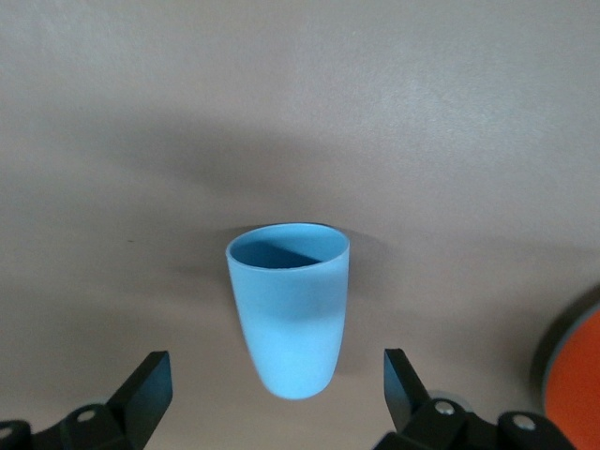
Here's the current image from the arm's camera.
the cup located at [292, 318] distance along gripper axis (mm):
54
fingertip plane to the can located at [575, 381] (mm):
70
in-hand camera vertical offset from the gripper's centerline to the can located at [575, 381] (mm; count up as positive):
-52
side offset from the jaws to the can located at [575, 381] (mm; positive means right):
194
